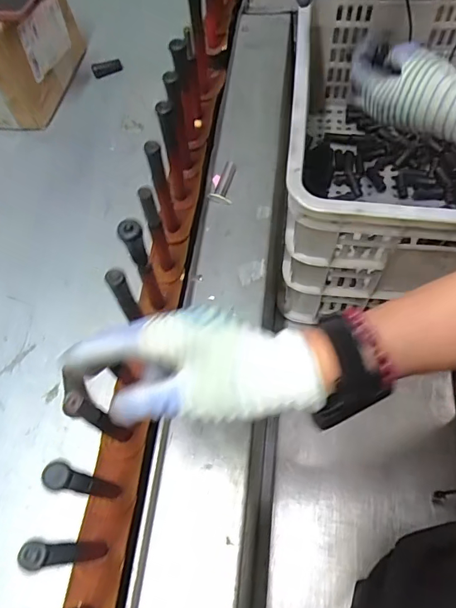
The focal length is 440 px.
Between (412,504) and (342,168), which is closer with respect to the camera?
(412,504)

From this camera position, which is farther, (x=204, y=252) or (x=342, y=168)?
(x=342, y=168)

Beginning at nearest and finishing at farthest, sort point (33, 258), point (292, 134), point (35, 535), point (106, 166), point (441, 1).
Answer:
point (35, 535)
point (292, 134)
point (33, 258)
point (106, 166)
point (441, 1)

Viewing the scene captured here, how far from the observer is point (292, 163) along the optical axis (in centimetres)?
49.4

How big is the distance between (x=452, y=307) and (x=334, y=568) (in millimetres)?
416

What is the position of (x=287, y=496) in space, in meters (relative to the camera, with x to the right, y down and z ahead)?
(0.080, 0.260, 0.601)

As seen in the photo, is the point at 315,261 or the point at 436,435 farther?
the point at 436,435

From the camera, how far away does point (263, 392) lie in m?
0.307

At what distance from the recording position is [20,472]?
0.460 m

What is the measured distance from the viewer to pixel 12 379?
511 mm

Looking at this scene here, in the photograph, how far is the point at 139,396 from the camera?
1.034 ft

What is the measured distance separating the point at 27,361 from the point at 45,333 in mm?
38

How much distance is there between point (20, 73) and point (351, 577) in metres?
0.822

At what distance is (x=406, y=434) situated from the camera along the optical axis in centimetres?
66.2

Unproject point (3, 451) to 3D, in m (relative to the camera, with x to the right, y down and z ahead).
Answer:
(-0.238, 0.157, 0.472)

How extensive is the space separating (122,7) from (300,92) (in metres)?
0.696

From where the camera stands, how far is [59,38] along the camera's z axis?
0.702m

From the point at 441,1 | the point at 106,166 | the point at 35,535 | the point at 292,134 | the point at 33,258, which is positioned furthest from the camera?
the point at 441,1

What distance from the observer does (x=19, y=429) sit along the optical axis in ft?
1.581

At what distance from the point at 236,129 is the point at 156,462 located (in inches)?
20.39

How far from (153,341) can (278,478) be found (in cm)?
39.6

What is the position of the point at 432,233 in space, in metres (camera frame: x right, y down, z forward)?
(0.220, -0.075, 0.477)

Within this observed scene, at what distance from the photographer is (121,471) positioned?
43.4cm
